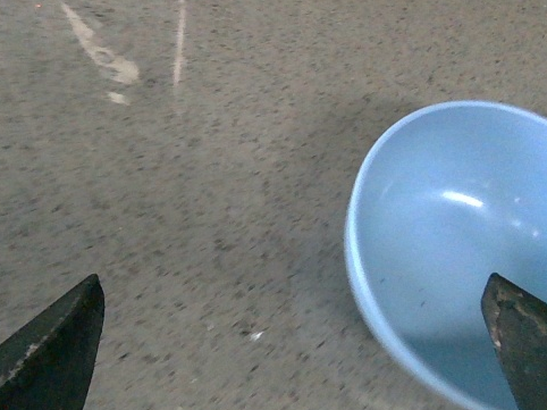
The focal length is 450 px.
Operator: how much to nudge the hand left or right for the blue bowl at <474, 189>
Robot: I'd say 0.109 metres to the right.
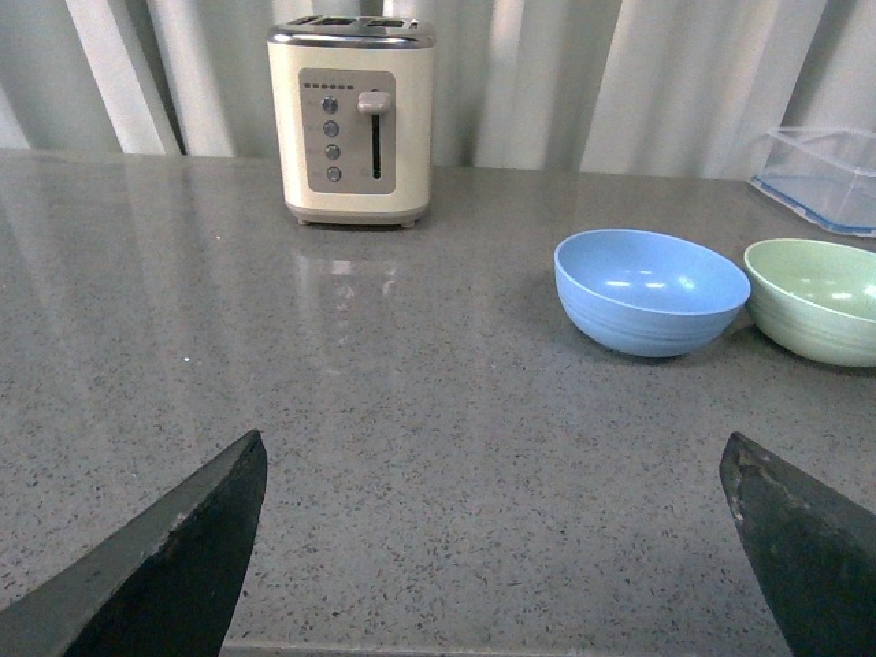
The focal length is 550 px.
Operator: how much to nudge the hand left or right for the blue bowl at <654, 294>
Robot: I'd say 0.165 metres to the right.
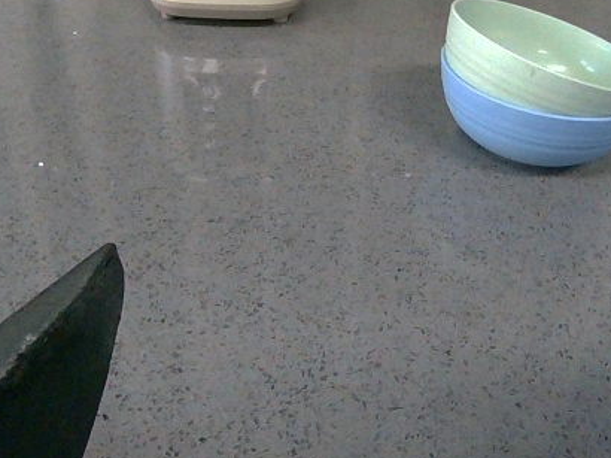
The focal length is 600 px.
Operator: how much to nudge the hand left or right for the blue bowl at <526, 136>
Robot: I'd say 0.120 metres to the right.
